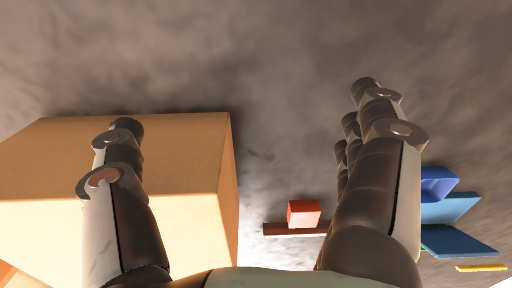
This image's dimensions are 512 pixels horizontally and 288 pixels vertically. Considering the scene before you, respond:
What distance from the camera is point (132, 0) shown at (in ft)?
0.56

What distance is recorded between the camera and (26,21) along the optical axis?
17.6 centimetres

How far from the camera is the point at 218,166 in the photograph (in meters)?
0.16

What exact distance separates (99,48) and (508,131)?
499 mm

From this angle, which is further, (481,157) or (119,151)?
(481,157)

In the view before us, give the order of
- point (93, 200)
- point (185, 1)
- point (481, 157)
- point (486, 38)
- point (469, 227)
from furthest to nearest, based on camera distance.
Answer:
point (469, 227), point (481, 157), point (486, 38), point (185, 1), point (93, 200)

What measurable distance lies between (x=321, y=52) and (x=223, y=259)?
0.23 metres

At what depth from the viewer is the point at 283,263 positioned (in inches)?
20.02

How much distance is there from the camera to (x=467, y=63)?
21.1 centimetres

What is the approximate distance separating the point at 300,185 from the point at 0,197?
31.3cm

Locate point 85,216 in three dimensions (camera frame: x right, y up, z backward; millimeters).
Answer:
(-61, -26, -72)

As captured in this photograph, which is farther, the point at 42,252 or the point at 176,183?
the point at 42,252

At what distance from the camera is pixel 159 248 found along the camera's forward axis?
0.07 meters

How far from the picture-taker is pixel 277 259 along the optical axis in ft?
1.62

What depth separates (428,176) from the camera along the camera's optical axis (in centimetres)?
28.3

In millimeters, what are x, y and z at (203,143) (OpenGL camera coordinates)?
(-49, 0, -188)

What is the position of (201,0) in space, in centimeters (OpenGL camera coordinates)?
(-4.6, 12.2, -17.1)

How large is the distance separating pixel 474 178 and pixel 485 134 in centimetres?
10.0

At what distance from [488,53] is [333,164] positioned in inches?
7.74

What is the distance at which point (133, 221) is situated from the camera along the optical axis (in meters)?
0.07

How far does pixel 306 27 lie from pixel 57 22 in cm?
22.2

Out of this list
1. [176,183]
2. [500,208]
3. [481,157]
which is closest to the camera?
[176,183]

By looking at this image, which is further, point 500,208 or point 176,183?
point 500,208
